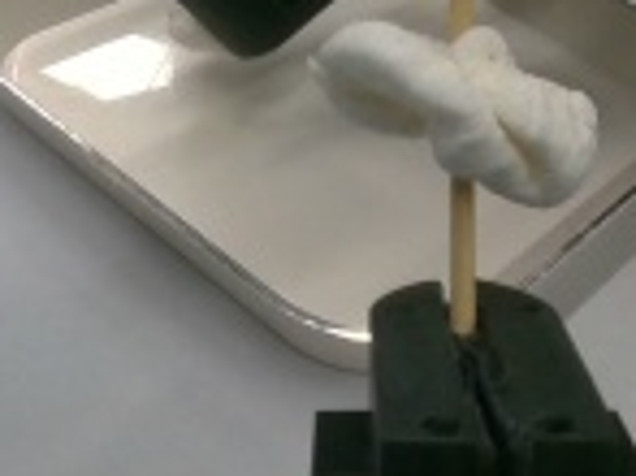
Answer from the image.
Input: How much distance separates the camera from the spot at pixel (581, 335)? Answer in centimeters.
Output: 19.6 cm.
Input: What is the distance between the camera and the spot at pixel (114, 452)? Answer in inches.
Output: 6.5 in.
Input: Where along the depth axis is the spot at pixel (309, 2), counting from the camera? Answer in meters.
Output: 0.213 m.
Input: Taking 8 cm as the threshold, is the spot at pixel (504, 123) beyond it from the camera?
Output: Yes.
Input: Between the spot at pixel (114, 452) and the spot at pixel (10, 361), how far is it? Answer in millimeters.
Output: 28 mm.
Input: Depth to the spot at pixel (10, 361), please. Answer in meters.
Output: 0.175 m.
